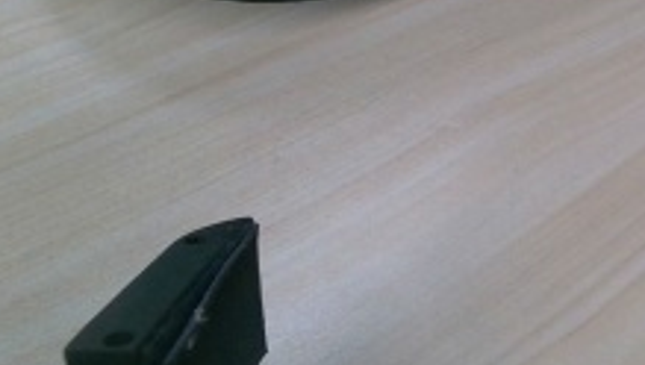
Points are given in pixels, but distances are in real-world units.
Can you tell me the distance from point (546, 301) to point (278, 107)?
8.7cm

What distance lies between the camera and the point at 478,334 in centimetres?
14.7

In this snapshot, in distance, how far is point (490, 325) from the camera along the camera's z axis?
148 millimetres

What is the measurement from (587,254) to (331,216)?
0.224 feet

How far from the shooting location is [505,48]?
0.652 ft

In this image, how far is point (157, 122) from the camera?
171 millimetres

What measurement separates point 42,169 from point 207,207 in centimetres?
3.8

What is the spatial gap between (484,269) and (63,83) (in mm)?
116

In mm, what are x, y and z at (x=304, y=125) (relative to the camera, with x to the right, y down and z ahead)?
(-4, -15, 175)

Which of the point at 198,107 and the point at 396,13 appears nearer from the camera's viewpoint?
the point at 198,107

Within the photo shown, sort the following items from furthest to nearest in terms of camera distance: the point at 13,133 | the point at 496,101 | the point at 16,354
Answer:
the point at 496,101
the point at 13,133
the point at 16,354

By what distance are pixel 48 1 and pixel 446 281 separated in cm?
13.1

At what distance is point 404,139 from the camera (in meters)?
0.175

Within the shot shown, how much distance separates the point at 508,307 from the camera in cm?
15.0

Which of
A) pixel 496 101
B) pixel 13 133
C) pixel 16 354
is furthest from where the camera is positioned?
pixel 496 101

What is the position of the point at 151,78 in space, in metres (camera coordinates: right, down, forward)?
(-0.044, -0.027, 0.178)

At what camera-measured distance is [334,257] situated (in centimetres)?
15.4

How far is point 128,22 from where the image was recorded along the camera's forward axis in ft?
0.615

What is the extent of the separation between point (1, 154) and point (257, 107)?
0.060m

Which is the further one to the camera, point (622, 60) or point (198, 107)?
point (622, 60)

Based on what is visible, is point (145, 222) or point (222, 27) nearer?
point (145, 222)

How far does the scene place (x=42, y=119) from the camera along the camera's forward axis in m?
0.168

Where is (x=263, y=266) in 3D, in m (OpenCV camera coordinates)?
(-0.013, 0.020, 0.152)
